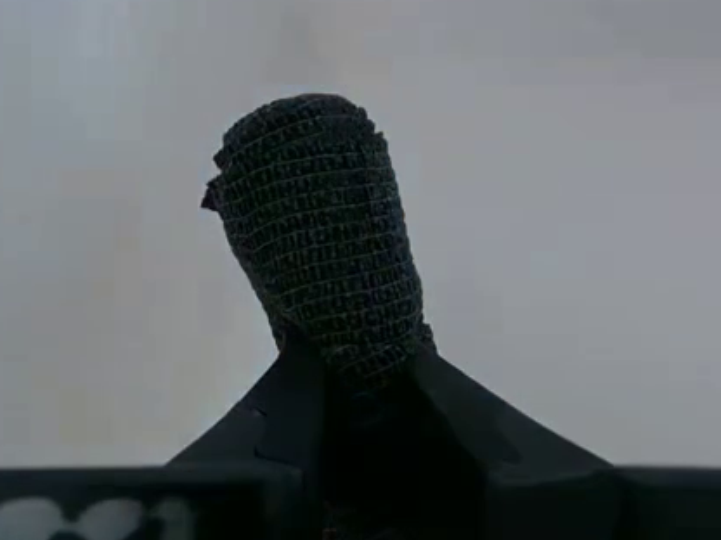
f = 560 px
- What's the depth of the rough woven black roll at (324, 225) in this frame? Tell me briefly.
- It's about 96 mm away.
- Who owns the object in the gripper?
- Can't tell from the photo.
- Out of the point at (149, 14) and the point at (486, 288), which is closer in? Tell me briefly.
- Pretty sure it's the point at (486, 288).
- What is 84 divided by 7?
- 84 divided by 7 is 12.
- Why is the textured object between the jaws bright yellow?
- It isn't yellow; it looks black or very dark.
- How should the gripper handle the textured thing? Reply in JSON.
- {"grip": "gentle but firm", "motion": "slow", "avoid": "snagging the rough surface"}
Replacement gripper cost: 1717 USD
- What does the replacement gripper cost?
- 1717 USD
